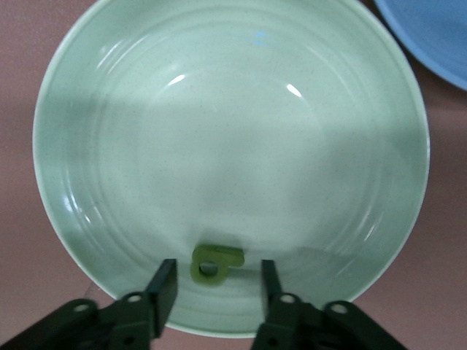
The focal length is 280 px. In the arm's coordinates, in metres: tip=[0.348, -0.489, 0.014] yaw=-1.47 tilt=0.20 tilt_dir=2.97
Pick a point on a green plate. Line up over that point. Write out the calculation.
Green plate: pixel (258, 127)
Spot straight below the gripper: (219, 274)
Offset right in the picture ≈ 0.024 m
Offset up in the picture ≈ 0.088 m
Picture right, in the arm's axes = (cos(yaw), sin(yaw)) = (cos(-1.47), sin(-1.47)) = (0.101, -0.995)
Picture up, in the arm's axes = (-sin(yaw), cos(yaw)) = (0.995, 0.101)
Move = offset right × picture right + offset up × picture up = 0.024 × (0.101, -0.995) + 0.088 × (0.995, 0.101) = (0.090, -0.015) m
Target = tip + move = (0.348, -0.489) + (0.090, -0.015) = (0.438, -0.504) m
Distance to move = √(0.090² + (-0.015)²) = 0.091 m
Lined up already (within 0.02 m)? 0.091 ≥ 0.02, so no
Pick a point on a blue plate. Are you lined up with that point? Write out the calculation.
Blue plate: pixel (430, 27)
Spot straight below the gripper: (219, 274)
Offset right in the picture ≈ 0.102 m
Offset up in the picture ≈ 0.133 m
Picture right, in the arm's axes = (cos(yaw), sin(yaw)) = (cos(-1.47), sin(-1.47)) = (0.101, -0.995)
Picture up, in the arm's axes = (-sin(yaw), cos(yaw)) = (0.995, 0.101)
Move = offset right × picture right + offset up × picture up = 0.102 × (0.101, -0.995) + 0.133 × (0.995, 0.101) = (0.143, -0.088) m
Target = tip + move = (0.348, -0.489) + (0.143, -0.088) = (0.491, -0.577) m
Distance to move = √(0.143² + (-0.088)²) = 0.168 m
Lined up (within 0.02 m)? 0.168 ≥ 0.02, so no
